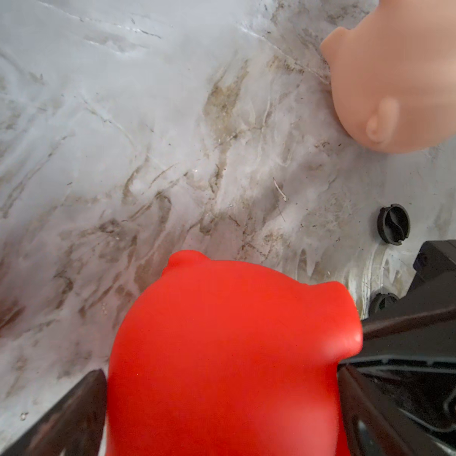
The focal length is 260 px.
Operator: side-to-side offset of the black plug from fingertips
(A) 15.5 cm left (B) 15.5 cm right
Robot: (B) 15.5 cm right
Operator: What distance separates the black plug from the camera?
(A) 14.2 cm (B) 23.5 cm
Robot: (B) 23.5 cm
